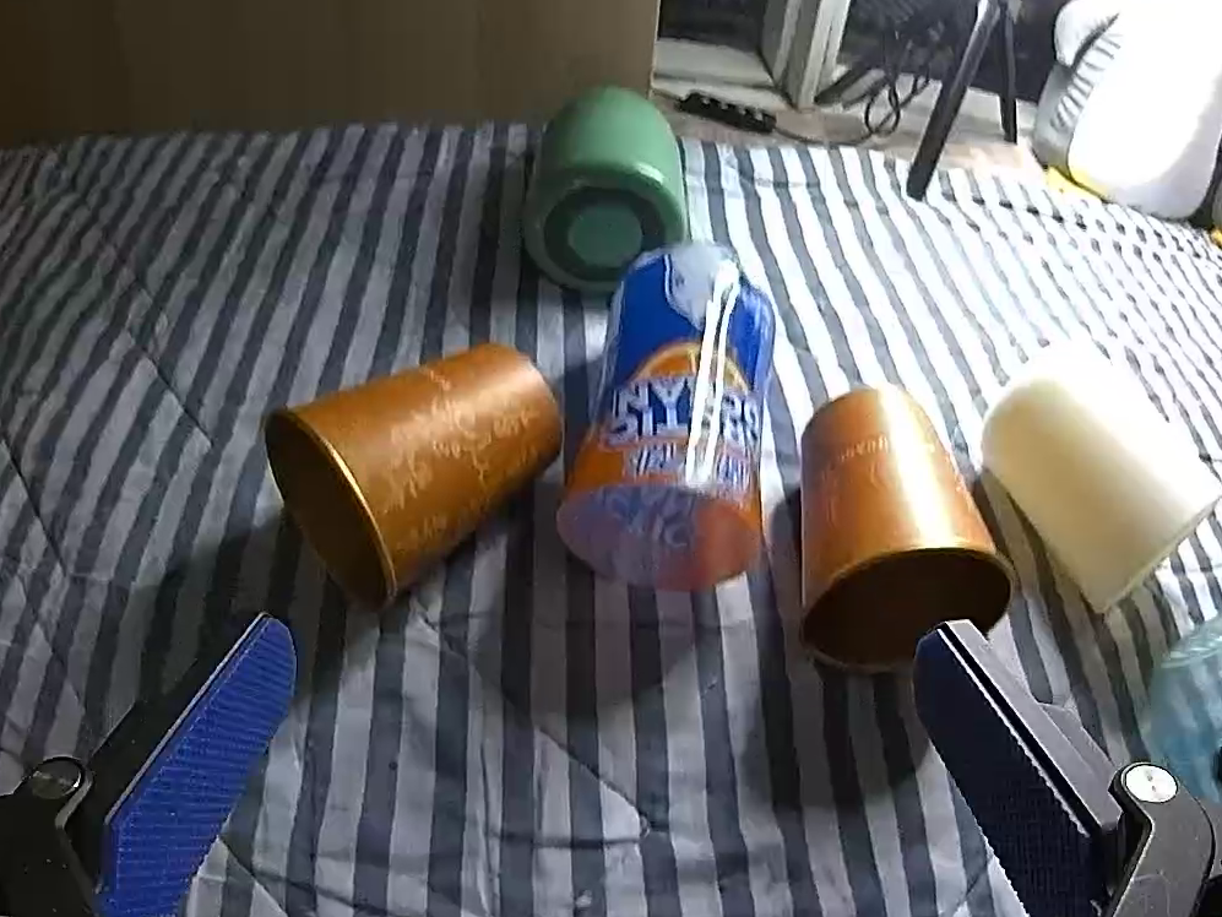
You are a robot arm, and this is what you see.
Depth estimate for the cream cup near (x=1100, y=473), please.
24.2 centimetres
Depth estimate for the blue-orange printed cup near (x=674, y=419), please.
23.7 centimetres
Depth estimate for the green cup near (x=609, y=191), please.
33.3 centimetres
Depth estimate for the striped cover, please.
21.0 centimetres
